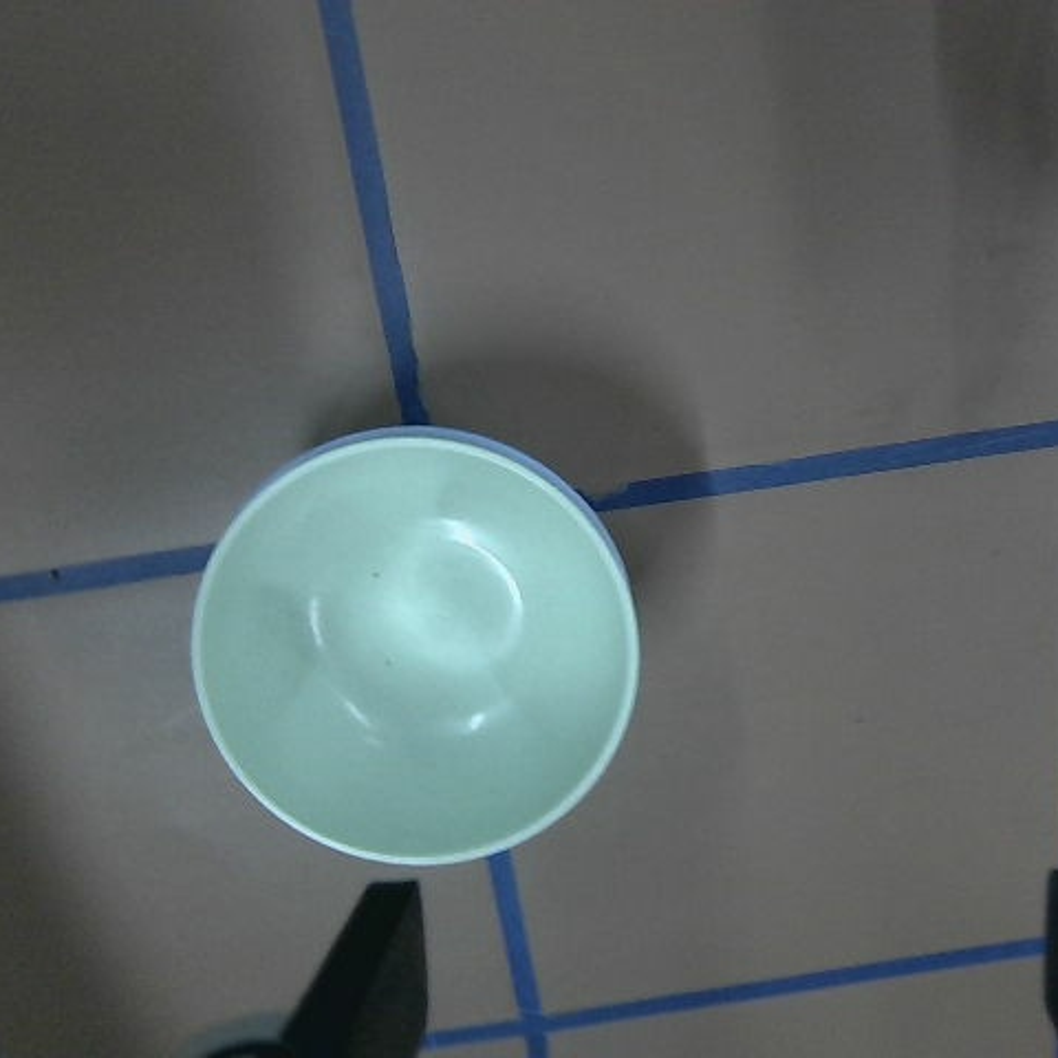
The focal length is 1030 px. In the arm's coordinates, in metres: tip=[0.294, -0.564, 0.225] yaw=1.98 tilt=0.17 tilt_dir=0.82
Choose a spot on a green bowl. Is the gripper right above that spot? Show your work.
Green bowl: at (415, 627)
Going straight down, the gripper lands at: (642, 523)
Error right in the image ≈ -0.083 m
Error up in the image ≈ -0.031 m
Image right, in the arm's axes = (cos(yaw), sin(yaw)) = (cos(1.98), sin(1.98)) = (-0.398, 0.917)
Image up, in the arm's axes = (-sin(yaw), cos(yaw)) = (-0.917, -0.398)
Move = error right · image right + error up · image up = -0.083 · (-0.398, 0.917) + (-0.031) · (-0.917, -0.398) = (0.061, -0.064) m
Goal = tip + move = (0.294, -0.564) + (0.061, -0.064) = (0.355, -0.628) m
Distance to move = √(0.061² + (-0.064)²) = 0.088 m
Lined up (within 0.02 m)? 0.088 ≥ 0.02, so no
